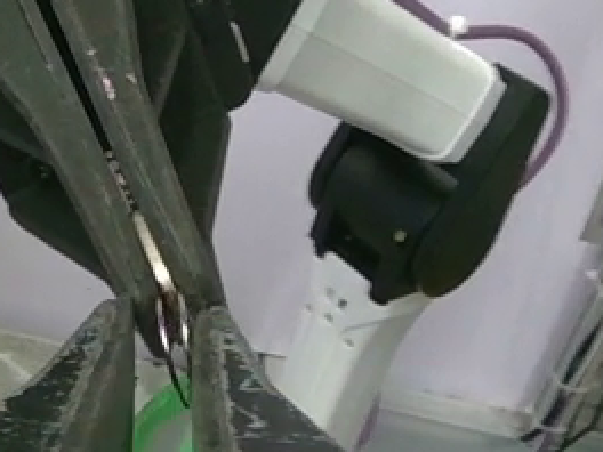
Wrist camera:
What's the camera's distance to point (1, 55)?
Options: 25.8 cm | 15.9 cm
15.9 cm
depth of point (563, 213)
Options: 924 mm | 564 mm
924 mm
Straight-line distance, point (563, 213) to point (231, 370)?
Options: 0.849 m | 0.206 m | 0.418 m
0.849 m
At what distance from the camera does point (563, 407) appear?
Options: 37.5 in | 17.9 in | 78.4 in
37.5 in
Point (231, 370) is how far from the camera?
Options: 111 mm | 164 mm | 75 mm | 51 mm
111 mm
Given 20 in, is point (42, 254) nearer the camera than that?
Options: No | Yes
No
